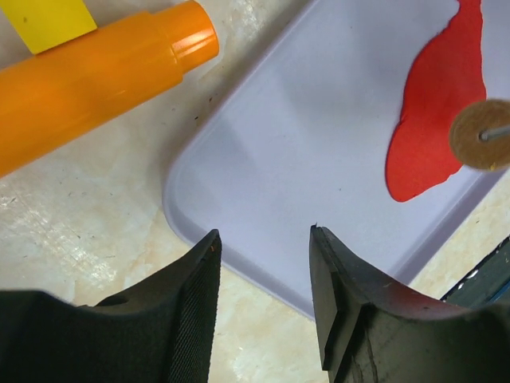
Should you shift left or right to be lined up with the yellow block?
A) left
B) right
A
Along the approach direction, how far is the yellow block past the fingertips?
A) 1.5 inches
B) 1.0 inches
A
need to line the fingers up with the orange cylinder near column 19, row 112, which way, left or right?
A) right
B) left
B
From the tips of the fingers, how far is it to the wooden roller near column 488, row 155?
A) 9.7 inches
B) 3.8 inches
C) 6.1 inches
B
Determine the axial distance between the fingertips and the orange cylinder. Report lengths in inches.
0.7 inches
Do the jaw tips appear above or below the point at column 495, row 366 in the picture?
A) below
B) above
B
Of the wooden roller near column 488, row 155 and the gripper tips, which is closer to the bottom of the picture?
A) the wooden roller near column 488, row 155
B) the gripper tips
B
